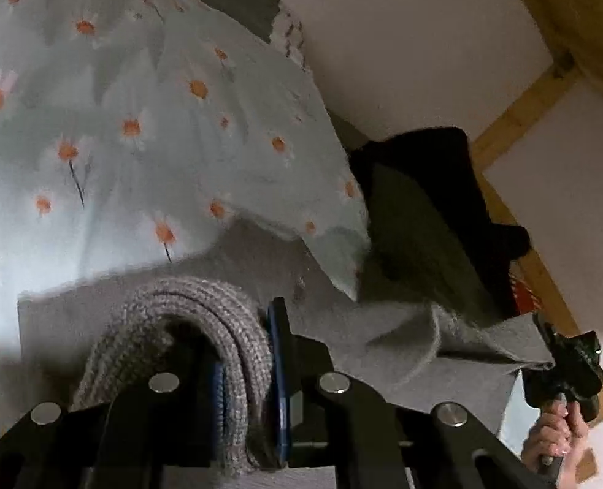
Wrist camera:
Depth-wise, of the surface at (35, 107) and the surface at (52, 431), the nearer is the surface at (52, 431).
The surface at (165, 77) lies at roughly 38 cm from the camera.
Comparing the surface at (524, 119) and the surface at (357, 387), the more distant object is the surface at (524, 119).
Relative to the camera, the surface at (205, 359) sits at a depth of 9 cm.
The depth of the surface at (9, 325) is 20 cm.
